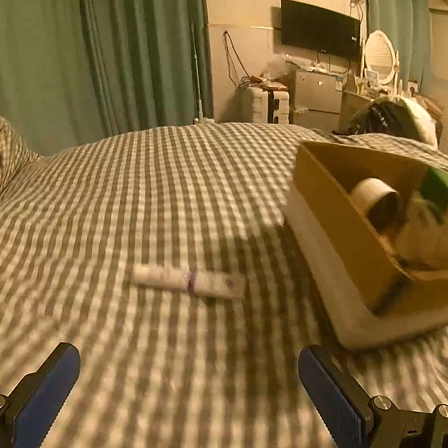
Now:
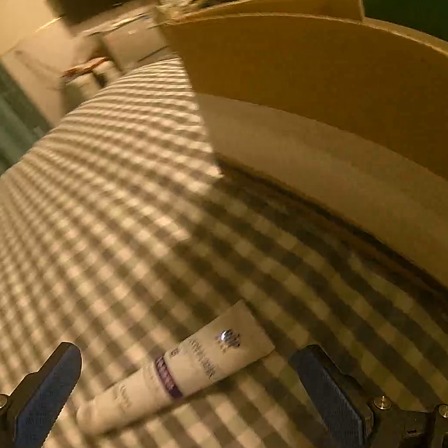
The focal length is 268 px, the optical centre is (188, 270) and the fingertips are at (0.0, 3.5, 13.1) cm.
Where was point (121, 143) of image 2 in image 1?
[250, 171]
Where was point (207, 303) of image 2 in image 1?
[231, 265]
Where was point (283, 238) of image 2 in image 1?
[283, 266]
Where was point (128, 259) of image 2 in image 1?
[212, 227]
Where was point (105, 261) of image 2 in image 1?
[200, 220]
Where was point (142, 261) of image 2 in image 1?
[217, 233]
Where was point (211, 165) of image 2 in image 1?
[281, 217]
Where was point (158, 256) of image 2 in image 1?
[226, 235]
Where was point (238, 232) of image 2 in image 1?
[267, 251]
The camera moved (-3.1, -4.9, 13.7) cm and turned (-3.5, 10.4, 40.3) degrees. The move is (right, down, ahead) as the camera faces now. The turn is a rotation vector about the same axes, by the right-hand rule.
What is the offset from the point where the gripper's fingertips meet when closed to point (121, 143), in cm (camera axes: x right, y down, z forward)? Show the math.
Same point in image 1: (250, 171)
Lens distortion: too large to triangulate
Depth by eye ~ 25.2 cm
Right of the camera ~ -7.0 cm
Down from the camera ~ -13.4 cm
Offset = (right, down, depth) - fingertips = (-7.0, -13.4, 25.2) - (0.0, 3.5, 13.1) = (-7.0, -16.9, 12.1) cm
Between the fingers? no
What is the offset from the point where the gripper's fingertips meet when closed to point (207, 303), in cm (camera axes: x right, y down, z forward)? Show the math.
Same point in image 1: (231, 265)
Lens distortion: small
Corrected for the turn = (231, 265) rotated by (3.5, -10.4, -40.3) degrees = (167, 240)
Shift in y = 240 - 303 = -63 px
Pixels from centre = 240 - 270 = -30 px
Depth = (focal length * move down - pixels from centre * move ahead) / shift = (268 * (-4.9) - (-30) * 13.7) / (-63) = (-1313.2 - (-411)) / (-63) = -902.2 / (-63) = 14.3 cm
Right of the camera = (x - centre x) * depth / focal length = (207 - 188) * 14.3 / 268 = 1.0 cm
Down from the camera = (y - centre y) * depth / focal length = (303 - 270) * 14.3 / 268 = 1.8 cm
Offset = (right, down, depth) - fingertips = (1.0, 1.8, 14.3) - (0.0, 3.5, 13.1) = (1.0, -1.7, 1.2) cm
Between the fingers? no
